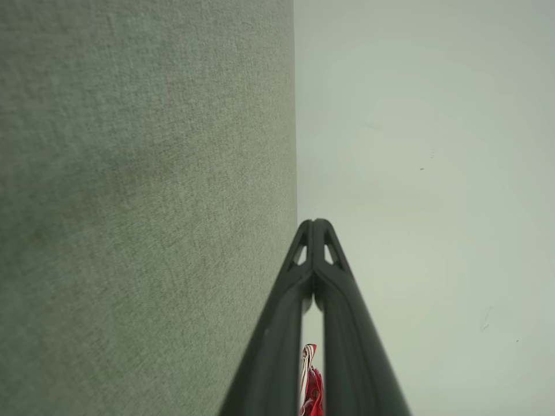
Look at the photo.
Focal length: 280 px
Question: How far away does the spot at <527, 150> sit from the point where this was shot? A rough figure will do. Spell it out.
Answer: thirty-three centimetres

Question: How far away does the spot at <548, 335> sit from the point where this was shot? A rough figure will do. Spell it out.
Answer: forty-one centimetres

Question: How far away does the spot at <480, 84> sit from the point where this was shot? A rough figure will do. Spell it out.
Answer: thirty-three centimetres

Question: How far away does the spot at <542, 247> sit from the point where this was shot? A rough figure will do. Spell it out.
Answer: thirty-seven centimetres

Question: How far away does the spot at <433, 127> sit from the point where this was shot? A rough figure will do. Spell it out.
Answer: thirty-six centimetres

